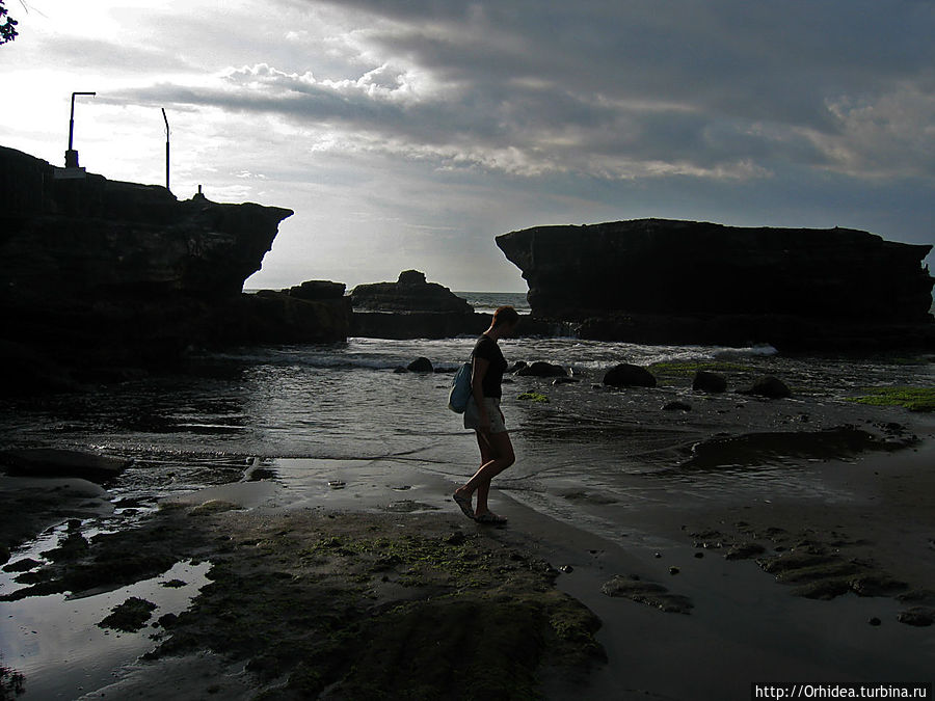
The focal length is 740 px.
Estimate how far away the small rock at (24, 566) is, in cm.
503.5
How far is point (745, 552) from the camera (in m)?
5.664
